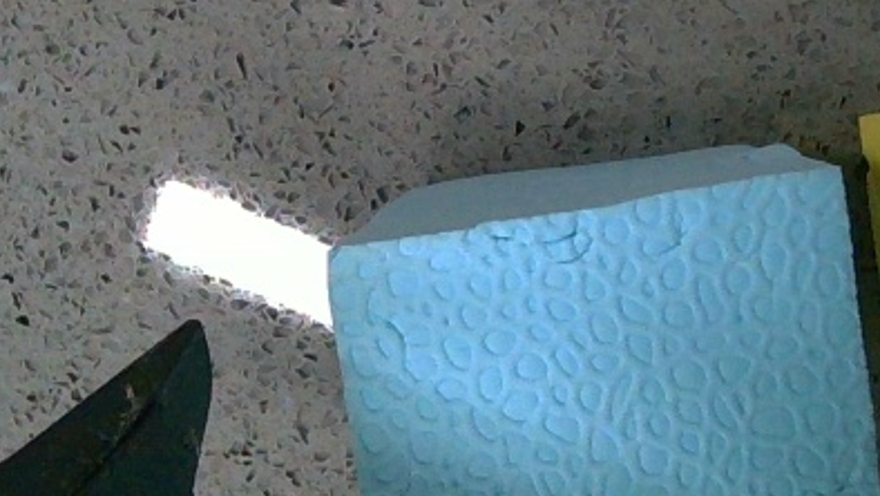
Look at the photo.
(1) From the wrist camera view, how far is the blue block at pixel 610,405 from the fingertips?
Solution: 0.009 m
